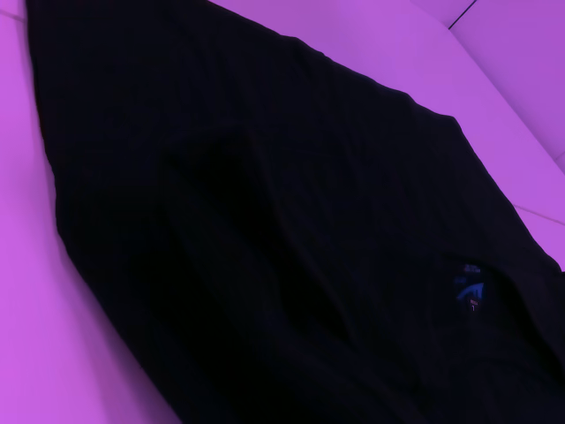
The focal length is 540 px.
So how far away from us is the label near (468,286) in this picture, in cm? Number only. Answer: 39.8
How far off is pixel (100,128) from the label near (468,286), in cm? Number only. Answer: 28.0
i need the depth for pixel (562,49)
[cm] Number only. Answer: 88.9
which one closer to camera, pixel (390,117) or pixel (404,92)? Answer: pixel (390,117)
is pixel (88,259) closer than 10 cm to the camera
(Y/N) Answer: N
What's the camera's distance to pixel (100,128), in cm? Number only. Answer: 26.3
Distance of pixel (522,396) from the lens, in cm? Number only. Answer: 35.3
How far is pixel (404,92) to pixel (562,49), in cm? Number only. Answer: 43.8
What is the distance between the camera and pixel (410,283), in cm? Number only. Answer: 35.4
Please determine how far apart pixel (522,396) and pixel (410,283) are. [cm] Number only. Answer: 10.2
